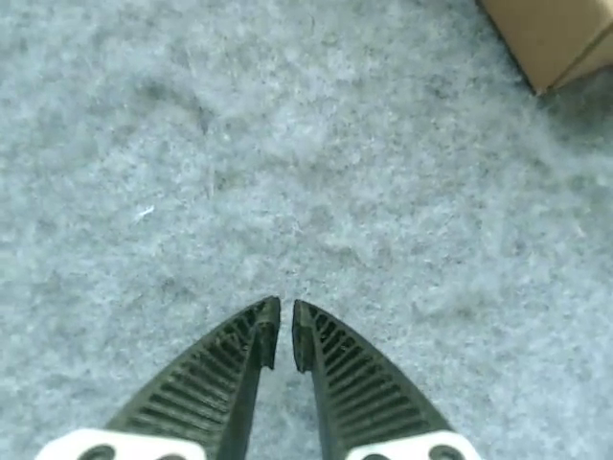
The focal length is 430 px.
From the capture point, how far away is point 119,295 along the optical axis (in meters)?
0.140

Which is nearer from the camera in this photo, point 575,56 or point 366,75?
point 575,56

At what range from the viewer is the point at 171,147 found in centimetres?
14.7

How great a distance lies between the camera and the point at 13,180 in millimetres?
148

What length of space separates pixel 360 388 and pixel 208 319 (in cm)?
6.3

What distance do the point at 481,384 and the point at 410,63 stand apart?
0.106 meters

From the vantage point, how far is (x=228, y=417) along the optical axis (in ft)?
0.272

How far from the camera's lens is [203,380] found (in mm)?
92

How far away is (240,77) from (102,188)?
0.060 meters

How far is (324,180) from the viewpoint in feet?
0.466

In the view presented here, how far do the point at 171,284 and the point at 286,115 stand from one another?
0.067 metres

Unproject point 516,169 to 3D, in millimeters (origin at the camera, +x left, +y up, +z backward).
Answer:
(-64, 20, -139)

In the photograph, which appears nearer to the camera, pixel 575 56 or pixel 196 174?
pixel 575 56

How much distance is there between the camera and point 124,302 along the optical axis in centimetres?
13.9

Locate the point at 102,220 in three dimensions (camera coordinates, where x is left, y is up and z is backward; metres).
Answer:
(0.071, 0.003, -0.144)

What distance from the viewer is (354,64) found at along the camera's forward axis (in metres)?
0.147
